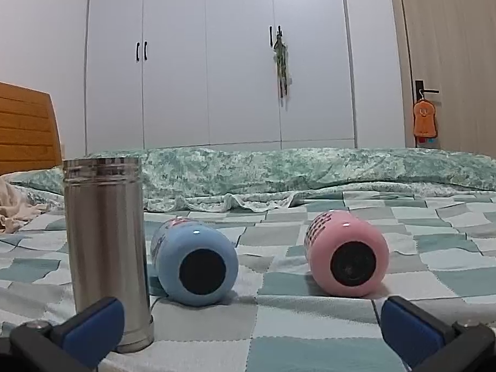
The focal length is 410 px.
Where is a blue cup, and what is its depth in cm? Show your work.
Position in the image: (197, 266)
Edges: (177, 300), (207, 225)
Size in pixels = sqrt((207 - 177)**2 + (300 - 225)**2) = 81 px
Actual size ~ 8.1 cm
Distance = focal length * actual size / size in pixels = 410 * 8.1 / 81 = 41.0 cm
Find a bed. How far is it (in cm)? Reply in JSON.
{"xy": [310, 336], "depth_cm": 29.8}
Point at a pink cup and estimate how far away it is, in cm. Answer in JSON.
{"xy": [346, 256], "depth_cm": 39.1}
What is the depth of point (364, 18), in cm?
225.7
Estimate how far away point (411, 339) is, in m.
0.115
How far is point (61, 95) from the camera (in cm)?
225.0
